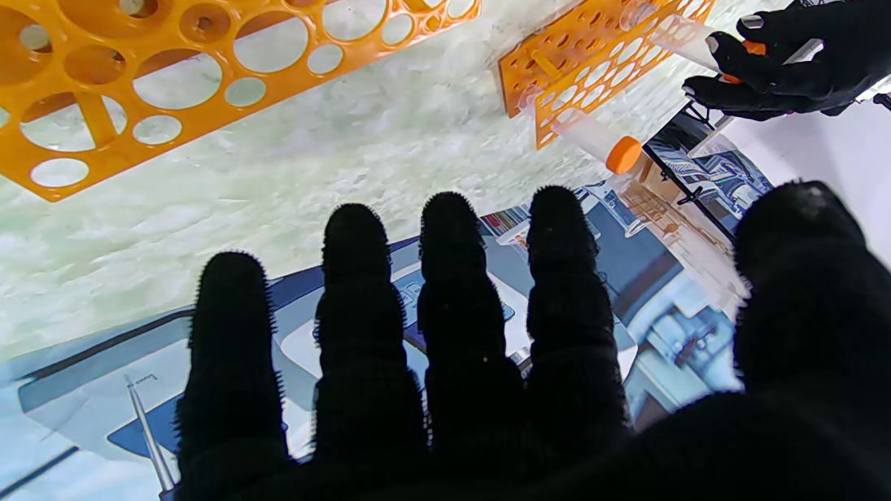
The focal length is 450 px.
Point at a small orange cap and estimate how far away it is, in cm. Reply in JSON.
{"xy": [622, 161], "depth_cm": 39.0}
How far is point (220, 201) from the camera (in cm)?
31.4
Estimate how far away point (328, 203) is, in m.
0.401
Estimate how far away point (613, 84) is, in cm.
43.7
